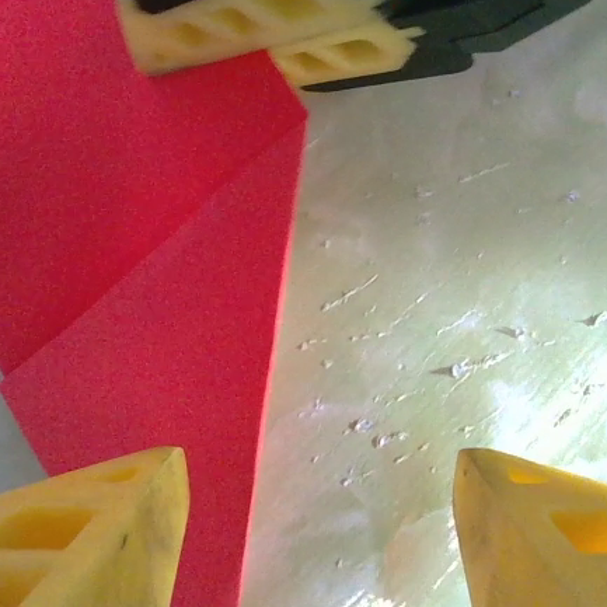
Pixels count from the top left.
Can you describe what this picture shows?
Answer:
A close view looks down on a folded red sheet on a pale, scratched surface, with yellow fingers at the bottom corners and yellow and black parts at the top.
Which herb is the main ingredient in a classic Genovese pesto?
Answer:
Basil
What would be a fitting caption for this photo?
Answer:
A folded red sheet lies on a scuffed, shiny surface between yellow gripper fingers.
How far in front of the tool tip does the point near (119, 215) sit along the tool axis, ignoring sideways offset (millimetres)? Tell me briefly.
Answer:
Something like 55 mm.
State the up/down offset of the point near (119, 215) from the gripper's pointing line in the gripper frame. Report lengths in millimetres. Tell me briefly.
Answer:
Should be 19 mm up.
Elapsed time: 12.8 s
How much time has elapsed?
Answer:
12.8 seconds
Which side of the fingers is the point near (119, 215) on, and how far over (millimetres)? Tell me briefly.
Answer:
Just about 50 mm left.
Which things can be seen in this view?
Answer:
Red folded sheet, yellow gripper fingers, yellow and black parts, scratched pale surface
